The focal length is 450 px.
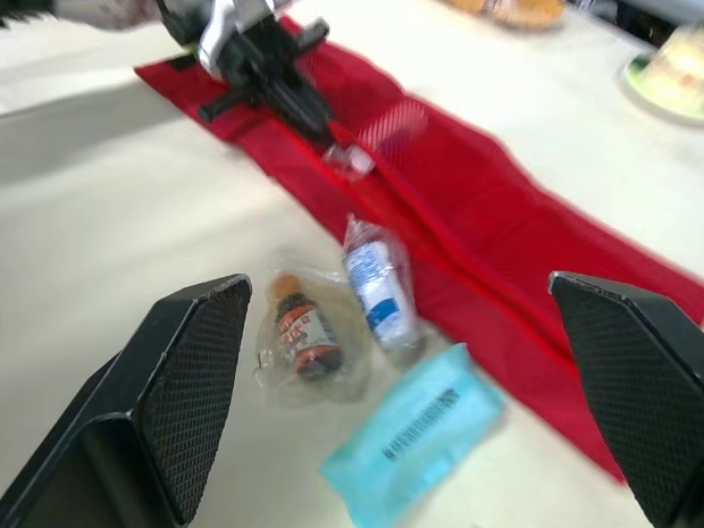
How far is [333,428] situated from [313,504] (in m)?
0.036

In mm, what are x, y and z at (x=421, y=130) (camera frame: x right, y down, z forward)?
(59, -114, 377)

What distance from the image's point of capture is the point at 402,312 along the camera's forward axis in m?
0.249

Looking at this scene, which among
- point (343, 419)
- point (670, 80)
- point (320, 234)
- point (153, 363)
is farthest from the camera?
point (670, 80)

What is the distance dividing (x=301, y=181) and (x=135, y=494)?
0.955 ft

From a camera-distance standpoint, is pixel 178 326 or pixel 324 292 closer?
pixel 178 326

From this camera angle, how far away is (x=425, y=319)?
273 millimetres

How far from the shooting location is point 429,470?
200 millimetres

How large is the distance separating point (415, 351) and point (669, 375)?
19.9 cm

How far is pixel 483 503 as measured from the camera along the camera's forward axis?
0.691ft

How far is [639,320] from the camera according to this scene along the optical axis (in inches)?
2.79

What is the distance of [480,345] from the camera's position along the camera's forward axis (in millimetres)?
260

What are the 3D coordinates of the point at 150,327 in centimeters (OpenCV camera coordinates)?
(-3.2, 1.0, 7.1)

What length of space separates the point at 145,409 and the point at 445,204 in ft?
0.960

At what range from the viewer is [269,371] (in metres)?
0.240

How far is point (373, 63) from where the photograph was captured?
1.477 feet

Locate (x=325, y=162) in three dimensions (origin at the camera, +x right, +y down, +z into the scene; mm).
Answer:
(-21, -78, 344)

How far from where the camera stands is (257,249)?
29.4cm

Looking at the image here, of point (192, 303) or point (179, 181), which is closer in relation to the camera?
point (192, 303)

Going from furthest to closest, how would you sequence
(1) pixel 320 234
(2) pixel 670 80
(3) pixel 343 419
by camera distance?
(2) pixel 670 80 → (1) pixel 320 234 → (3) pixel 343 419

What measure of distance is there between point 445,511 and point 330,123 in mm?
260

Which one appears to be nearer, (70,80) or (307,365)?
(307,365)
